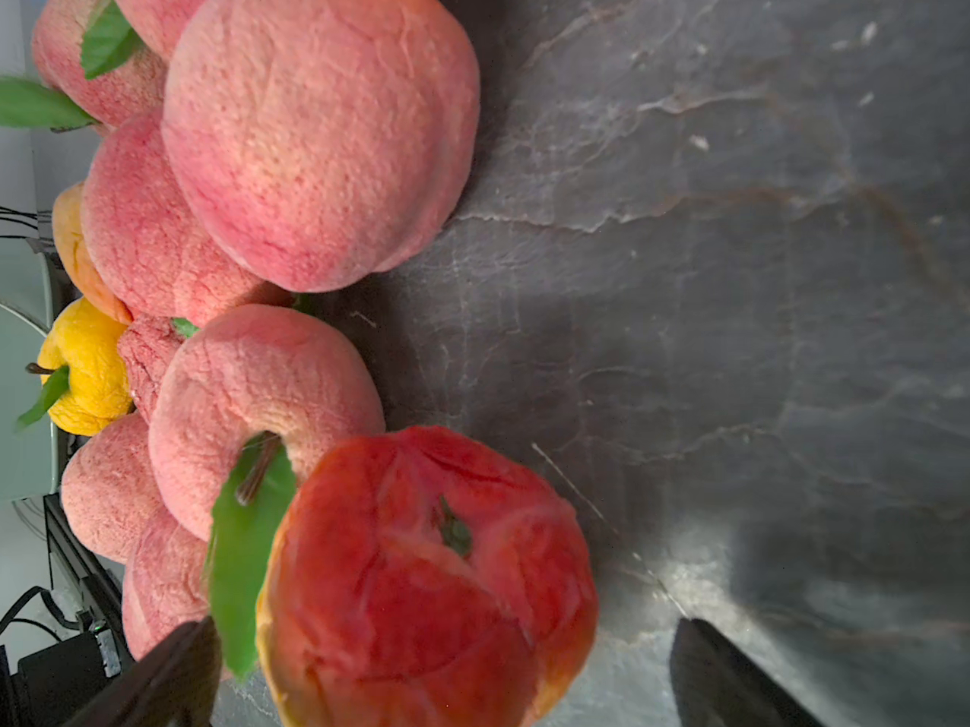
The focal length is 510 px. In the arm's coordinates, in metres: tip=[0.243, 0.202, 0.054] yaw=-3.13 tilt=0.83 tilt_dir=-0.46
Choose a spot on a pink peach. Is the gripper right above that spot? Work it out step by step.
Pink peach: at (321, 110)
Where the gripper would land: (448, 643)
Gap right in the picture: about -0.026 m
Gap up in the picture: about 0.092 m
Picture right, in the arm's axes = (cos(yaw), sin(yaw)) = (cos(-3.13), sin(-3.13)) = (-1.000, -0.012)
Picture up, in the arm's axes = (-sin(yaw), cos(yaw)) = (0.012, -1.000)
Move = gap right * picture right + gap up * picture up = -0.026 * (-1.000, -0.012) + 0.092 * (0.012, -1.000) = (0.027, -0.092) m
New position = tip + move = (0.243, 0.202) + (0.027, -0.092) = (0.270, 0.110) m
Length of the move = sqrt(0.027^2 + (-0.092)^2) = 0.096 m
Lined up (within 0.02 m)? 0.096 >= 0.02, so no
